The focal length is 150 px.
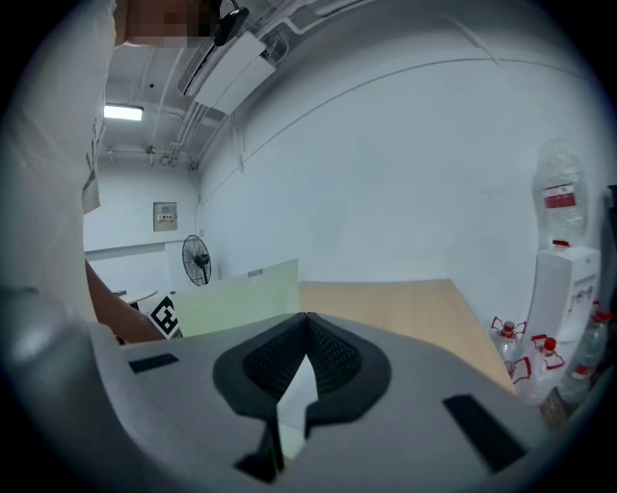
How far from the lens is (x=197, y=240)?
1851mm

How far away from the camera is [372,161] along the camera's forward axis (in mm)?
785

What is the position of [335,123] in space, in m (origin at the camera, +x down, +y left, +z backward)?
(-0.870, -0.189, -0.880)

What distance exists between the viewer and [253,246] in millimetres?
1533

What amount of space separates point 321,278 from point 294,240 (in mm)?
379

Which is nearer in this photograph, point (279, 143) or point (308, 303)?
point (308, 303)

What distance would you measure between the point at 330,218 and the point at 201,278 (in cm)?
231.6

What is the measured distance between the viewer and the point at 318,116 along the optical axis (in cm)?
94.7

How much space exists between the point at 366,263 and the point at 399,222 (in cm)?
31.0

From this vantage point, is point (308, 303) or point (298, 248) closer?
point (308, 303)

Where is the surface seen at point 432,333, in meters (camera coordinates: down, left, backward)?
(0.260, -0.349, -0.303)

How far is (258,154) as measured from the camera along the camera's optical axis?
137.7 centimetres

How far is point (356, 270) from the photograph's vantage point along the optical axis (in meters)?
0.909

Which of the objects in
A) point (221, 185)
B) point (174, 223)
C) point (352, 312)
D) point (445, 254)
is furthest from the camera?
point (174, 223)

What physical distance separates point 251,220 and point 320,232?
2.874 feet

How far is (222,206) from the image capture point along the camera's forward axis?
1.915 meters

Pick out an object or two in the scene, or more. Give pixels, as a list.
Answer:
- ceiling strip light [122, 113]

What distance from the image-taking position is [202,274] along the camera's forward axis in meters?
2.035
